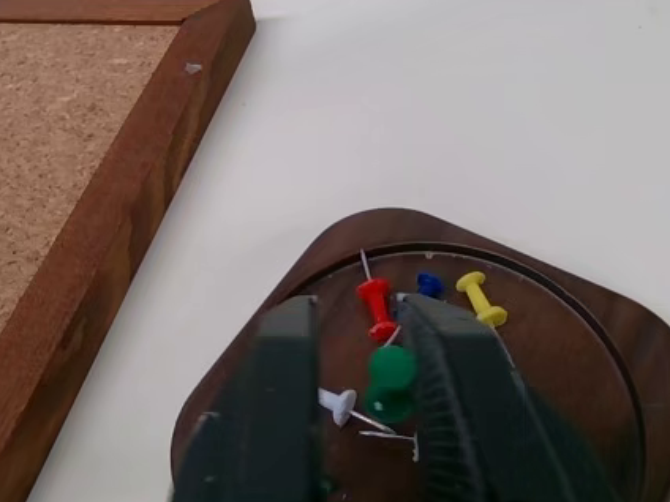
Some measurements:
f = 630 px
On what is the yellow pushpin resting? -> On the dark brown wooden object.
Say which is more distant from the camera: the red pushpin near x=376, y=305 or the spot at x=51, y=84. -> The spot at x=51, y=84
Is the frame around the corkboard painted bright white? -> No, the frame is brown.
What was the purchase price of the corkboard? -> The photo cannot tell that.
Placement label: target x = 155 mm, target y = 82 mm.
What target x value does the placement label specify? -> 155 mm.
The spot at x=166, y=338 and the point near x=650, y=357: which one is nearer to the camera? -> The point near x=650, y=357
